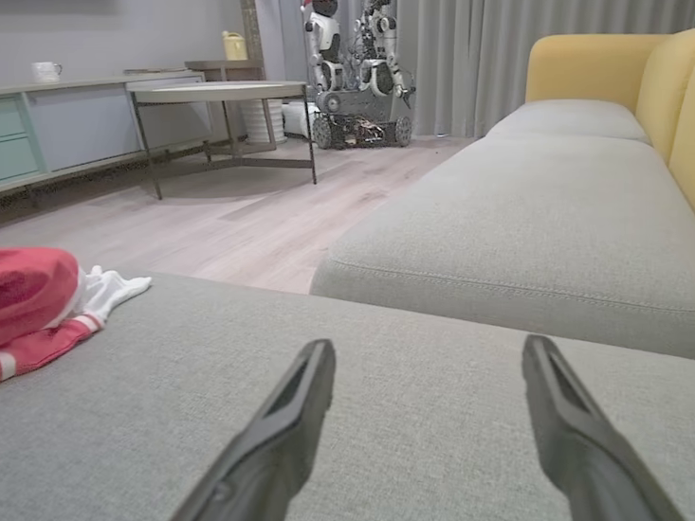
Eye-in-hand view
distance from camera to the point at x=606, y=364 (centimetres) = 31.8
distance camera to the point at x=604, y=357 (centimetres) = 33.2
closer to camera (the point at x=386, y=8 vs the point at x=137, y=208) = point at x=137, y=208
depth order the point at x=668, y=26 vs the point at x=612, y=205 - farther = point at x=668, y=26
